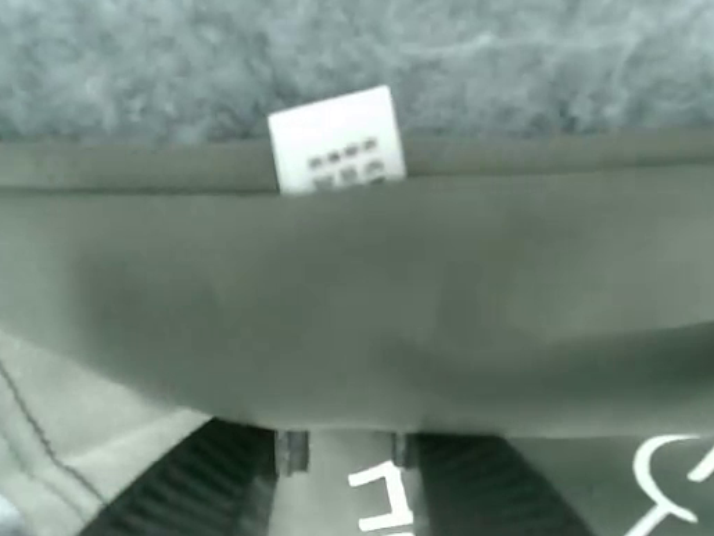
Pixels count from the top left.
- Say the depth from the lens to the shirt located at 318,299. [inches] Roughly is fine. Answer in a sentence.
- From the viewpoint of this photo, the shirt located at 318,299 is 4in away.
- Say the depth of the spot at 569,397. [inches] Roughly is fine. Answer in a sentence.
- From the viewpoint of this photo, the spot at 569,397 is 5in away.
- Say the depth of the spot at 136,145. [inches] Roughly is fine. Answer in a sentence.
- From the viewpoint of this photo, the spot at 136,145 is 4in away.
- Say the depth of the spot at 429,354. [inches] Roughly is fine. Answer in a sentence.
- From the viewpoint of this photo, the spot at 429,354 is 4in away.
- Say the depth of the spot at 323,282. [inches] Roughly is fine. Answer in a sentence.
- From the viewpoint of this photo, the spot at 323,282 is 4in away.
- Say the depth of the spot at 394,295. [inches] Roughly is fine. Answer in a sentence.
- From the viewpoint of this photo, the spot at 394,295 is 4in away.
